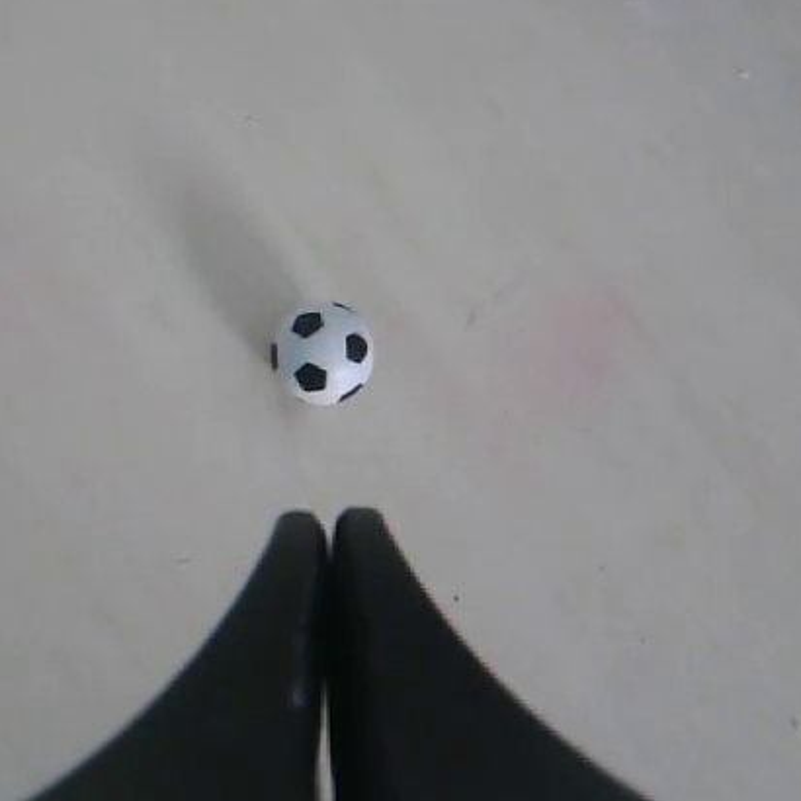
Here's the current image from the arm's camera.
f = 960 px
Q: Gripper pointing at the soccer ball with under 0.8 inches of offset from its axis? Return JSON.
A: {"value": false}
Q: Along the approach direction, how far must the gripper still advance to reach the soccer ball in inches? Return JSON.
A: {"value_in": 7.4}
